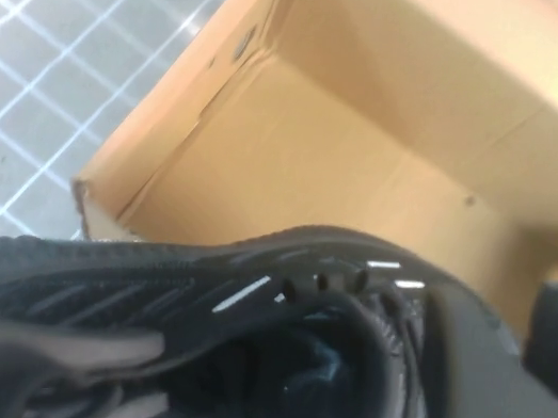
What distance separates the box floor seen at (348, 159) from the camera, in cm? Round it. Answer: 49 cm
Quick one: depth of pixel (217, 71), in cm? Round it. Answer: 42 cm
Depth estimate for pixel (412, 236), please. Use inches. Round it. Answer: 19 in
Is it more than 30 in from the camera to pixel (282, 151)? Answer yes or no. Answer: no
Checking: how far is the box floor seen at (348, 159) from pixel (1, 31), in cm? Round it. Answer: 27 cm
